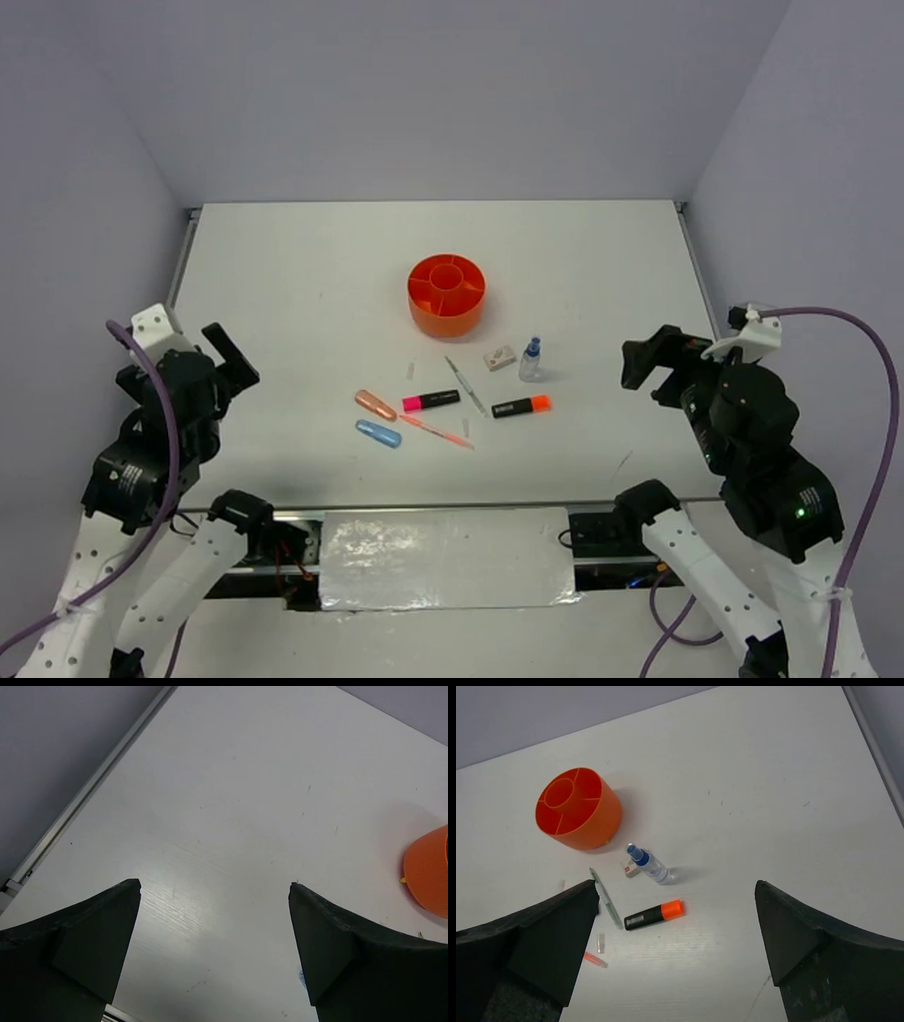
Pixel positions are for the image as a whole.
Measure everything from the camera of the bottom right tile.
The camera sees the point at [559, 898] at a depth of 11 centimeters.
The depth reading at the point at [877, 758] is 47 centimeters.
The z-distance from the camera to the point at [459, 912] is 61 centimeters.
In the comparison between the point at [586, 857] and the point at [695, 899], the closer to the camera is the point at [695, 899].
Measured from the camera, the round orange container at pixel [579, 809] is 50 centimeters away.
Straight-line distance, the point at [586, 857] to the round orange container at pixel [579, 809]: 11 centimeters.
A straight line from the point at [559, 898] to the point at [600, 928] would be 41 centimeters long.
